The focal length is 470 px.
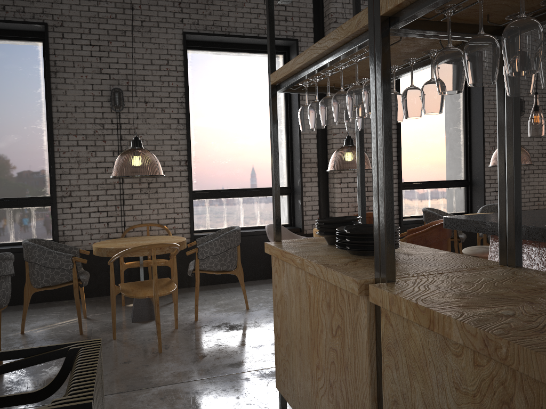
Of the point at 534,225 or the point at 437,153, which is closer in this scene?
the point at 534,225

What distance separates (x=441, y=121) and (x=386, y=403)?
693cm

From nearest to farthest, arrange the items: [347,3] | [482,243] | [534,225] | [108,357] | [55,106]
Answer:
[534,225]
[108,357]
[55,106]
[347,3]
[482,243]

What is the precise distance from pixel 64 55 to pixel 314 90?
13.6 ft

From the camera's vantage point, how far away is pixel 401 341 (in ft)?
5.05

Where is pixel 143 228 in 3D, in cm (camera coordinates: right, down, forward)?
(-166, 43, 609)

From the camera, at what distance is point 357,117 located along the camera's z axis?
84.3 inches

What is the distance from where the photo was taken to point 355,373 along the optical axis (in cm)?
185

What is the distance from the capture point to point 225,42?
6.55 metres

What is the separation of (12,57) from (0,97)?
0.52 metres

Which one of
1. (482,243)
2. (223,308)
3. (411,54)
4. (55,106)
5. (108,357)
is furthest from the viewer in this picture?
(482,243)

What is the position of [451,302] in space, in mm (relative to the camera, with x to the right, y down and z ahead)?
(526, 317, 1394)

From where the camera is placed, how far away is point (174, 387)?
3.25 metres

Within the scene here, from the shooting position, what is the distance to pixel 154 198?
6.13 metres

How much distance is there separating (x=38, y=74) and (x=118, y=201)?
187 centimetres

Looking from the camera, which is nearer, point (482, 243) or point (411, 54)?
point (411, 54)

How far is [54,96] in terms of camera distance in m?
5.72

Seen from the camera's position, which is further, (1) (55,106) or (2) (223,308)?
(1) (55,106)

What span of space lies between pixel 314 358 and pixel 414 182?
5.88 m

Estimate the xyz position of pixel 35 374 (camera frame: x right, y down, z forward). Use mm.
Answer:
(-1790, 1353, 3563)

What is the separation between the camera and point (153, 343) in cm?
415

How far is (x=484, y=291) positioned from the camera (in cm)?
150

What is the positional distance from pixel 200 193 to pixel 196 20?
2.30 metres
